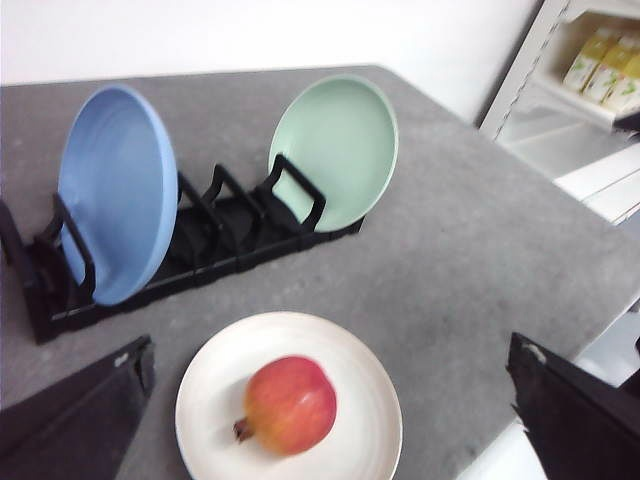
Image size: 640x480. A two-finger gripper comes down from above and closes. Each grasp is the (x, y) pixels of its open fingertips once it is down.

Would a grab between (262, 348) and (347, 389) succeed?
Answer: No

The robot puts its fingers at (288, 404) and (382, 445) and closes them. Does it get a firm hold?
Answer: No

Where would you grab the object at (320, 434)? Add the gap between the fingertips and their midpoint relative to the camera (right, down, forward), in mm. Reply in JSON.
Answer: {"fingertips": [[243, 384], [337, 425]], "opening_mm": 90, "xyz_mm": [-38, 147, 403]}

